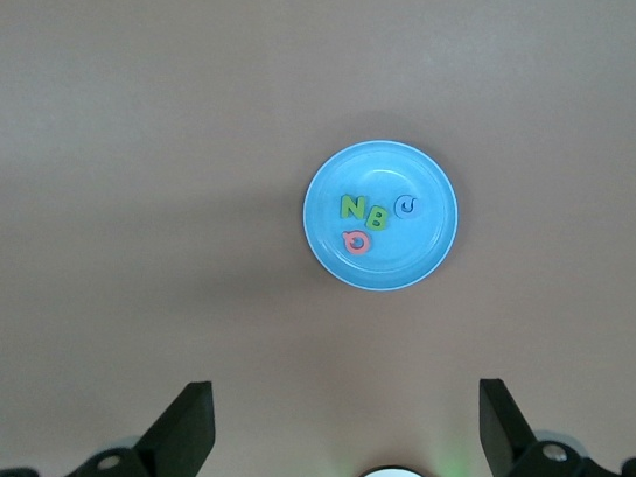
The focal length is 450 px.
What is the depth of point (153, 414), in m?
0.686
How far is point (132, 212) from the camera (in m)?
0.610
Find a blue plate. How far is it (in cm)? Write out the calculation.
Pixel: (379, 207)
Edge pixels: (303, 215), (456, 215)
Apparent size = 456 − 303 = 153 px
Physical size ≈ 19.7 cm
Depth = focal length × physical size / apparent size = 450 × 19.7 / 153 = 57.9 cm
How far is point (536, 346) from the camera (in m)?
0.645
